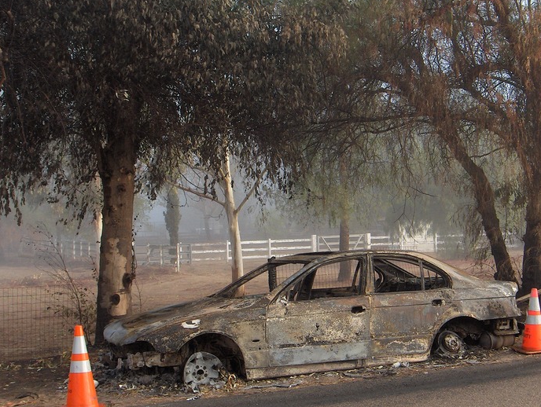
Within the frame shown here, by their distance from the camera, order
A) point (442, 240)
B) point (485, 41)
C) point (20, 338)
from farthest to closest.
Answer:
point (442, 240)
point (20, 338)
point (485, 41)

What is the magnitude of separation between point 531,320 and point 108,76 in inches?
254

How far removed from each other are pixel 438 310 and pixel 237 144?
16.4 feet

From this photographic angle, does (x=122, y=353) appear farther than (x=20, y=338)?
No

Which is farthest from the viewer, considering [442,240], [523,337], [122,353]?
[442,240]

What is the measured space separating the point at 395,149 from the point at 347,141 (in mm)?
1133

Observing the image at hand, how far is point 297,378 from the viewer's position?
7567mm

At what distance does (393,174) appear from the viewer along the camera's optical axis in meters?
13.0

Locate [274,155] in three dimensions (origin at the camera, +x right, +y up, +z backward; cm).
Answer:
(6, 75, -1053)

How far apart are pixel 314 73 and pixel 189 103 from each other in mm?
1902

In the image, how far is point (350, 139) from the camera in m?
12.5

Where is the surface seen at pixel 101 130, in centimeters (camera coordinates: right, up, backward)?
(-252, 110, -1011)

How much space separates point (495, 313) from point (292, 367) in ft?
9.00

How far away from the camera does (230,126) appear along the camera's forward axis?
10.1 meters

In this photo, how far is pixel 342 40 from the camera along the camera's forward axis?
386 inches

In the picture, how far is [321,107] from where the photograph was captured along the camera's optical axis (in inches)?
443

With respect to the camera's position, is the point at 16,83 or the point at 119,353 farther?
the point at 16,83

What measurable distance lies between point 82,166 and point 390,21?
5616 millimetres

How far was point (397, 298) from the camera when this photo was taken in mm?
7896

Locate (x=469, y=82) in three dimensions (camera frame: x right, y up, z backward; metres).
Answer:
(3.28, 1.99, -11.00)

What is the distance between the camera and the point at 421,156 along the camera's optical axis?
14.3 metres

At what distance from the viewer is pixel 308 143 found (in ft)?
40.5
